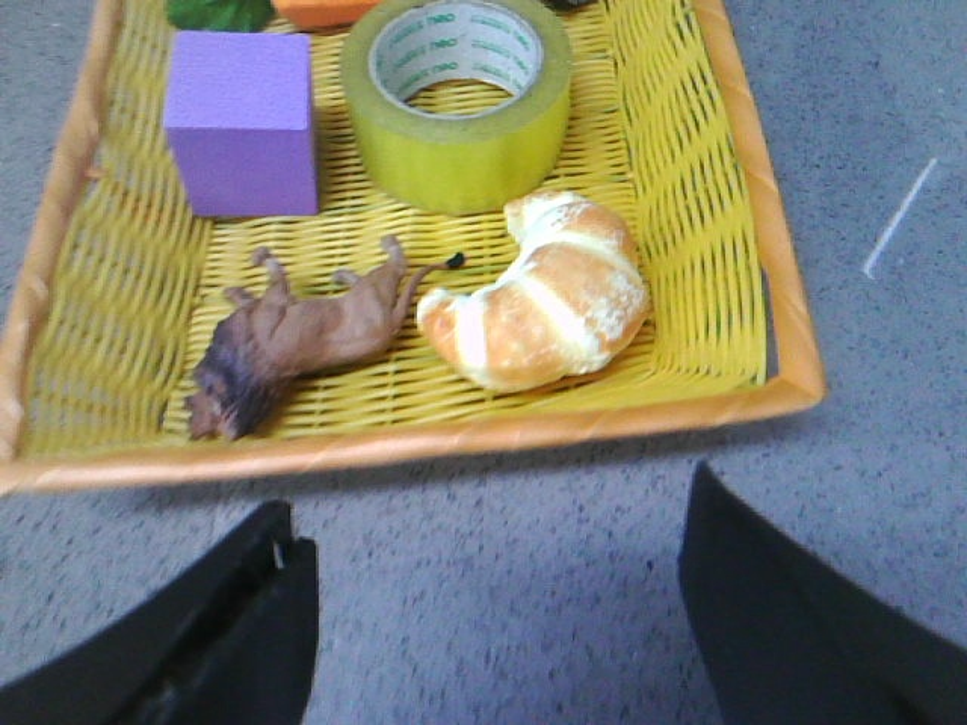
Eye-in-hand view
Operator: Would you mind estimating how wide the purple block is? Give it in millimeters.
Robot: ~60 mm
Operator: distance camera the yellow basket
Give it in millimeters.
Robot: ~312 mm
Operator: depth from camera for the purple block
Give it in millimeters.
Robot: ~329 mm
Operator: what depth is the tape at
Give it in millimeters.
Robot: ~336 mm
